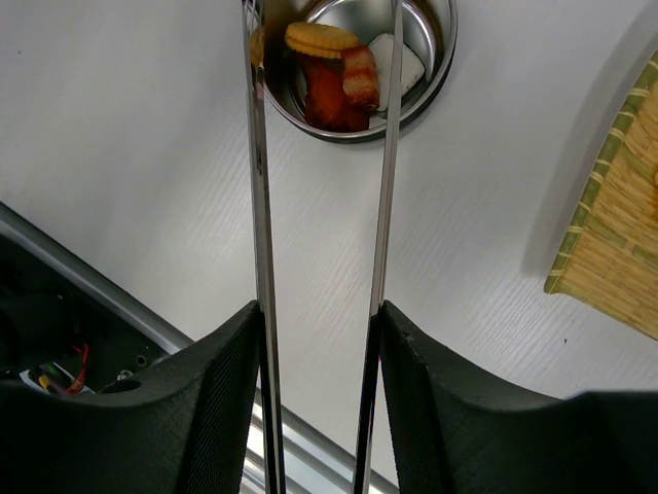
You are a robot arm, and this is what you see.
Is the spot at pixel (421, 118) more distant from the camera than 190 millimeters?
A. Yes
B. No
A
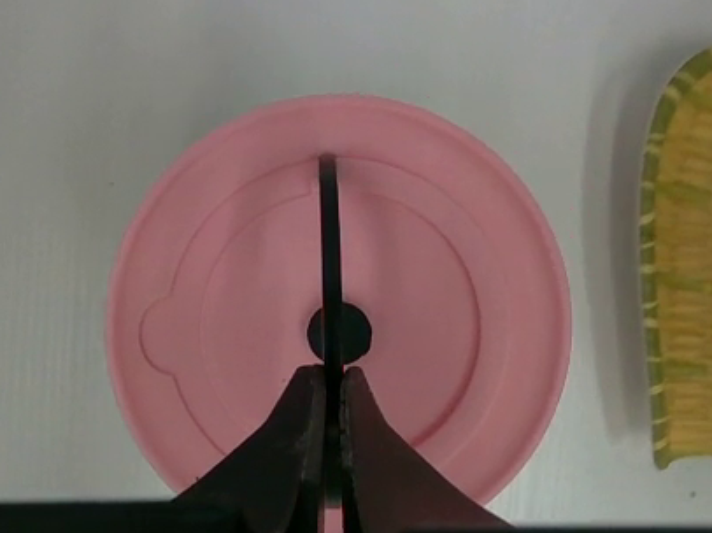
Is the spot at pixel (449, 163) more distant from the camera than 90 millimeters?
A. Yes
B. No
A
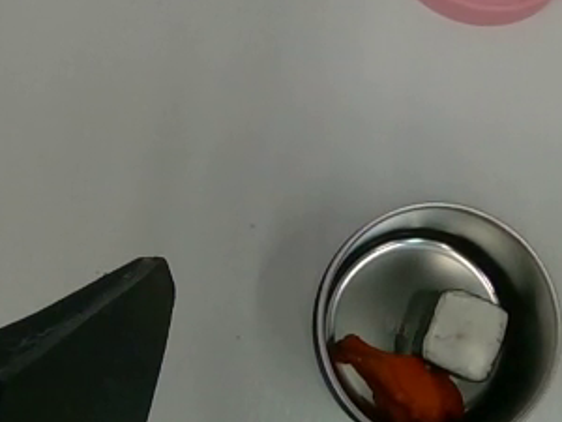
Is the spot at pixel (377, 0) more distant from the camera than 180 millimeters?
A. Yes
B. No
A
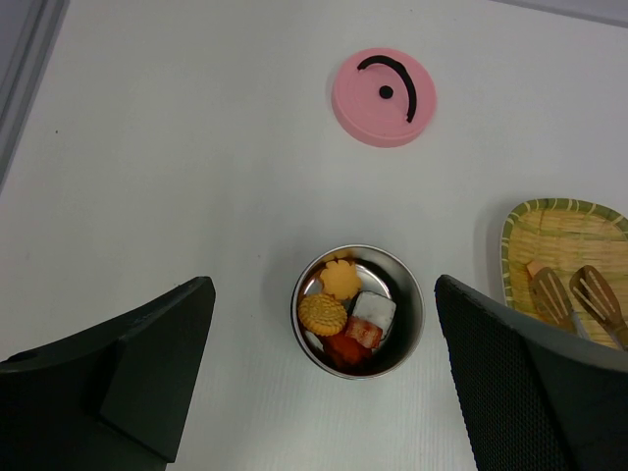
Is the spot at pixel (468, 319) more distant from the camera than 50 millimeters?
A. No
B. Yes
B
